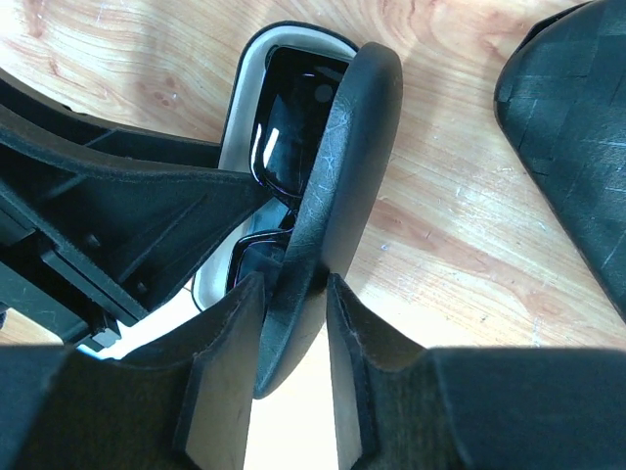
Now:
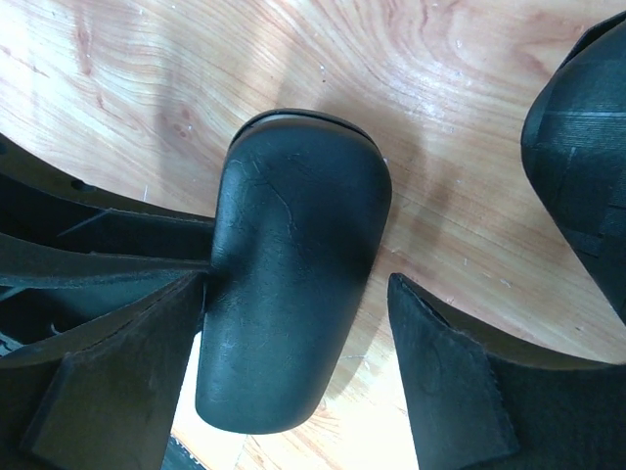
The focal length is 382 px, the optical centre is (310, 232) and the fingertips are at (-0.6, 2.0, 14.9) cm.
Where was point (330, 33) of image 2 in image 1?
[330, 14]
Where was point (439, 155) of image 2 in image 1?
[420, 117]
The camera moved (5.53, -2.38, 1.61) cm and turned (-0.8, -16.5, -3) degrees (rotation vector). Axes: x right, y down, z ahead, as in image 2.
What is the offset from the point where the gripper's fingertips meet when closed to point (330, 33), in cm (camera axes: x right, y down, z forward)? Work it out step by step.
In image 1: (330, 14)
Lens distortion: small
With the camera's turn undone = (330, 14) rotated by (0.8, 16.5, 3) degrees = (459, -3)
Disparity in x = 459 - 330 = 129 px
Pixels from centre = 459 - 310 = 149 px
Depth = (focal length · move right - pixels from centre · move ahead) / disparity = (382 · 5.53 - 149 · 1.61) / 129 = (2112.46 - 239.89) / 129 = 1872.57 / 129 = 14.5 cm
Right of the camera = (x - centre x) · depth / focal length = (330 - 310) · 14.5 / 382 = 0.8 cm
Down from the camera = (y - centre y) · depth / focal length = (33 - 232) · 14.5 / 382 = -7.6 cm
From the fingertips = (right, down, depth) - fingertips = (0.8, -7.6, 14.5) - (-0.6, 2.0, 14.9) = (1.4, -9.6, -0.4) cm
Between the fingers? no
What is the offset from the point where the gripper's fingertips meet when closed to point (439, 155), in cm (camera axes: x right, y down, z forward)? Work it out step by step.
In image 1: (420, 117)
Lens distortion: small
With the camera's turn undone = (420, 117) rotated by (0.8, 16.5, 3) degrees = (562, 104)
Disparity in x = 562 - 439 = 123 px
Pixels from centre = 562 - 310 = 252 px
Depth = (focal length · move right - pixels from centre · move ahead) / disparity = (382 · 5.53 - 252 · 1.61) / 123 = (2112.46 - 405.72) / 123 = 1706.74 / 123 = 13.9 cm
Right of the camera = (x - centre x) · depth / focal length = (439 - 310) · 13.9 / 382 = 4.7 cm
Down from the camera = (y - centre y) · depth / focal length = (155 - 232) · 13.9 / 382 = -2.8 cm
From the fingertips = (right, down, depth) - fingertips = (4.7, -2.8, 13.9) - (-0.6, 2.0, 14.9) = (5.3, -4.8, -1.0) cm
Between the fingers? no
